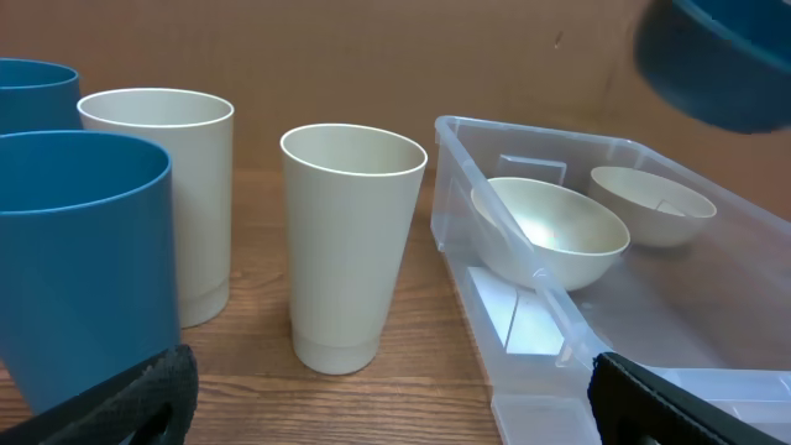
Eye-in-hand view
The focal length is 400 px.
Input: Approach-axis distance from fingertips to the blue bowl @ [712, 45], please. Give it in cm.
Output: 21.6 centimetres
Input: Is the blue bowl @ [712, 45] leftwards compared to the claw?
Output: No
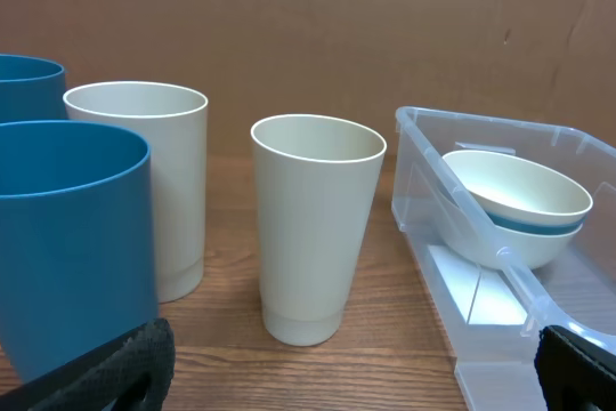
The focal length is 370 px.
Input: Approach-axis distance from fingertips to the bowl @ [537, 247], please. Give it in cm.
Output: 24.6 centimetres
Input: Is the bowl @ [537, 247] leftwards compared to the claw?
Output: No
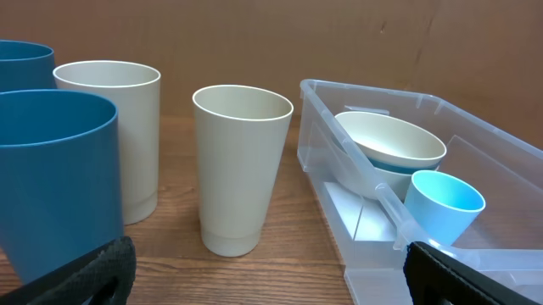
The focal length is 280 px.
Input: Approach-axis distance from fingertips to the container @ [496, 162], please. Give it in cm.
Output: 27.4 centimetres
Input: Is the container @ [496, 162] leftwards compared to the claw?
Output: No
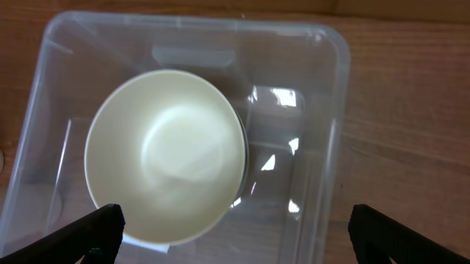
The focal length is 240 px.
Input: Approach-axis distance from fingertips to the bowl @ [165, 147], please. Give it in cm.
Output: 18.9 centimetres
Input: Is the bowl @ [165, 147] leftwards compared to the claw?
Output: Yes
